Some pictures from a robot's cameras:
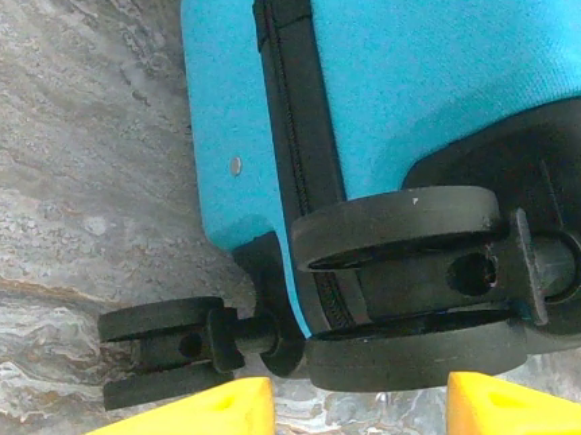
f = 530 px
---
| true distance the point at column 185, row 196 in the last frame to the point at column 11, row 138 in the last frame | 3.6 inches |
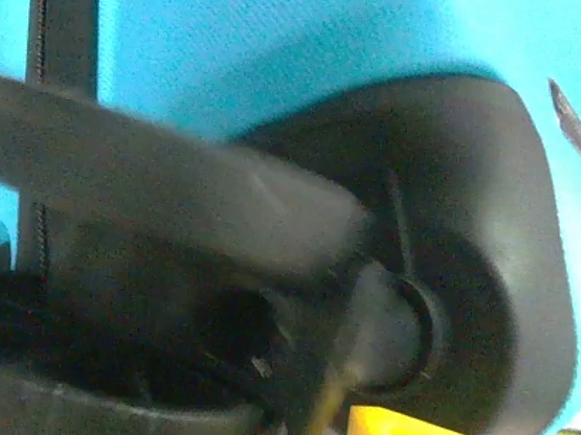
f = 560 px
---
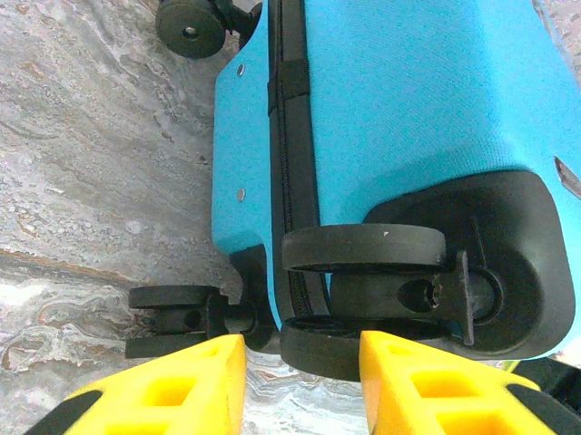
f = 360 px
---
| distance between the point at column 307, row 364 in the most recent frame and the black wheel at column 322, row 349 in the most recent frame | 0.3 inches |
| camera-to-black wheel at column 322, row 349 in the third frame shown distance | 4.3 inches |
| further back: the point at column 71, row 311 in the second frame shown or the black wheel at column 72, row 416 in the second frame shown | the point at column 71, row 311 in the second frame shown |
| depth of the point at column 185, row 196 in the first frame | 12.5 inches |
